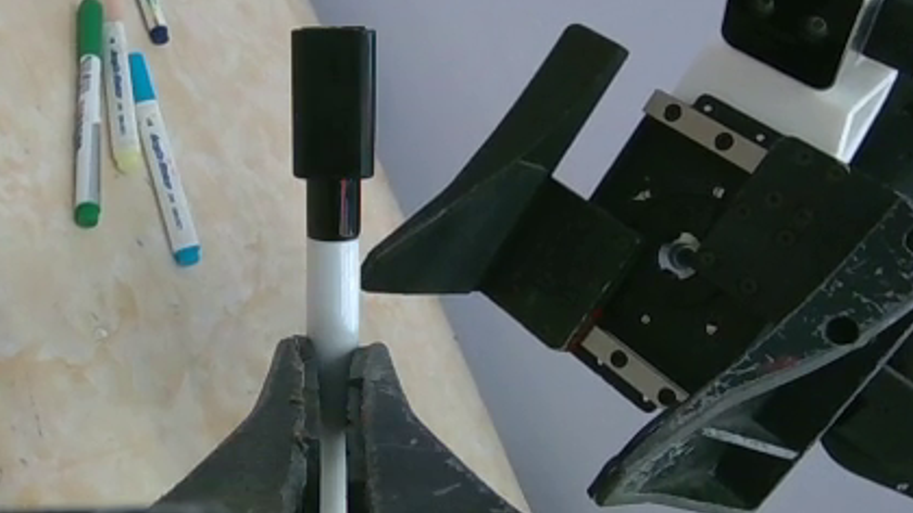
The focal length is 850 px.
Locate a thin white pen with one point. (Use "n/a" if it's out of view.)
[329, 301]

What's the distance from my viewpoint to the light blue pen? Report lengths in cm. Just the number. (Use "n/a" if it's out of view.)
43.7

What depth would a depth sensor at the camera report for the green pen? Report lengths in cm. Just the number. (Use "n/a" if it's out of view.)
39.8

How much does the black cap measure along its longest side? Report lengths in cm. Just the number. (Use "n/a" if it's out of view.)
2.3

